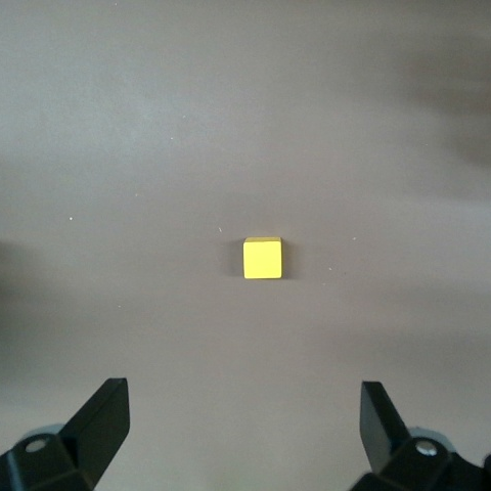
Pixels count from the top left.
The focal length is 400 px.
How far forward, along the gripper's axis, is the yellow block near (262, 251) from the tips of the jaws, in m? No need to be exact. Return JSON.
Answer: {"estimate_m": 0.36}
